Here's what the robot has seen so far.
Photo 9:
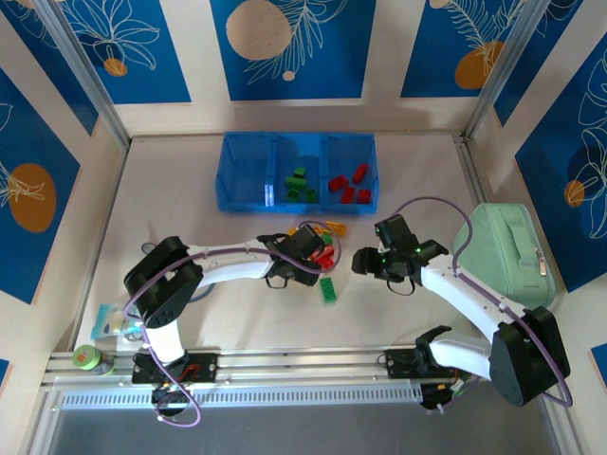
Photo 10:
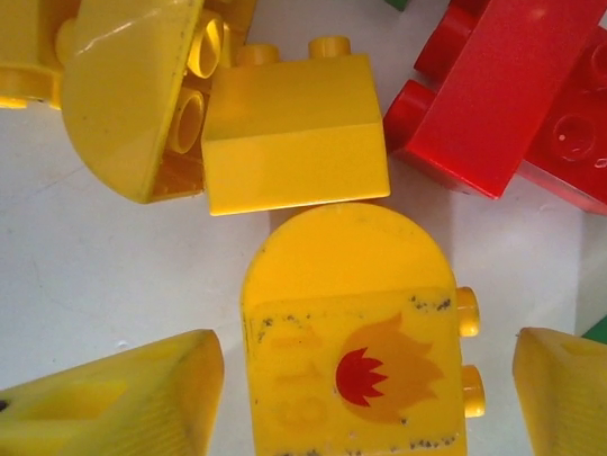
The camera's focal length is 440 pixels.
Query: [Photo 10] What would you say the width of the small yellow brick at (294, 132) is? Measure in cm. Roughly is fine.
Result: About 3 cm, judging by the image.
